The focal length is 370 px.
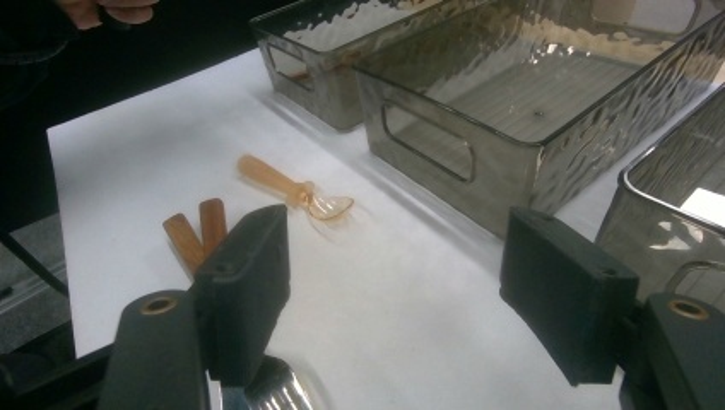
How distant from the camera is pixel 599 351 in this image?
0.232 ft

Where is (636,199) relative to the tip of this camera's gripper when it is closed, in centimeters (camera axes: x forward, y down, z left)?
(2.9, -0.9, -9.6)

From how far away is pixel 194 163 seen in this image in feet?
1.15

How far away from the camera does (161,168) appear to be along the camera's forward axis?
1.154ft

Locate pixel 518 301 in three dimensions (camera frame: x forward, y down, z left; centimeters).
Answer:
(9.2, 2.4, -3.9)

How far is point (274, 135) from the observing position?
0.36 meters

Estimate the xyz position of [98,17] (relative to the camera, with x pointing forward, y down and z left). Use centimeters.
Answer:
(28.6, -14.6, 20.5)

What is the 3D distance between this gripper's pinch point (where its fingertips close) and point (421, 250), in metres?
0.13

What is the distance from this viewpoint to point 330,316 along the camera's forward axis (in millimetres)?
213

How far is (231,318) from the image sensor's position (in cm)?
6.7

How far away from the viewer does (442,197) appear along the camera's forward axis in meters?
0.26

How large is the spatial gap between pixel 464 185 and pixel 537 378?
0.11 m

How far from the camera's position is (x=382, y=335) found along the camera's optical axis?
0.655 ft

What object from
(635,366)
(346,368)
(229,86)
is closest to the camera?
(635,366)

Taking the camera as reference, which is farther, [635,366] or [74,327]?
[74,327]

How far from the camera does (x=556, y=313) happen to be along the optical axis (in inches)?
3.09

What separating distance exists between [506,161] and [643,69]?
0.323ft

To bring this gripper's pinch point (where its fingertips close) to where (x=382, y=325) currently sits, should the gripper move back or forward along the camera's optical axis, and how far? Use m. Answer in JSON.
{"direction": "forward", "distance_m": 0.092}

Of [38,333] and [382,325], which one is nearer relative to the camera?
[382,325]

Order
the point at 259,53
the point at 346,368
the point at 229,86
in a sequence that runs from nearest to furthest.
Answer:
the point at 346,368 → the point at 229,86 → the point at 259,53

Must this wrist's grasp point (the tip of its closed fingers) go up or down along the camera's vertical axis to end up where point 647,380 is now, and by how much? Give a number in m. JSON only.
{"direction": "down", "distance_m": 0.023}

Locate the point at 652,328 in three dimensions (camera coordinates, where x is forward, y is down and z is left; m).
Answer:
(0.061, 0.021, -0.048)

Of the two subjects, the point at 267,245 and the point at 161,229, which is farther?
the point at 161,229

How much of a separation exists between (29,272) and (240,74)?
1.22 meters

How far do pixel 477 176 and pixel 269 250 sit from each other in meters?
0.16

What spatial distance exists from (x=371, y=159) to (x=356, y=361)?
16.8 centimetres

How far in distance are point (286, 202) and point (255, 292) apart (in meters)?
0.22
